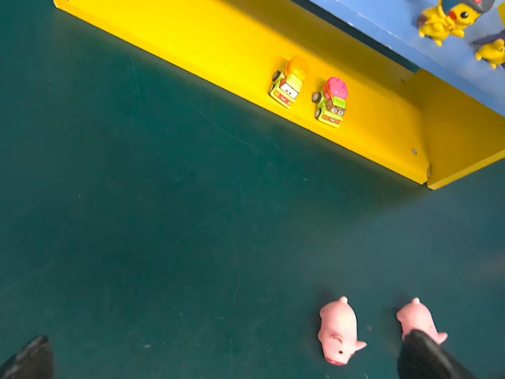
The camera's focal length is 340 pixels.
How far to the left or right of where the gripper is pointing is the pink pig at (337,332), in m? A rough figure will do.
0.09 m right
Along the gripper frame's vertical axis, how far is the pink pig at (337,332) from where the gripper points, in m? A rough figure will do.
0.17 m down
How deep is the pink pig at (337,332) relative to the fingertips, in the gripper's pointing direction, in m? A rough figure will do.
0.13 m
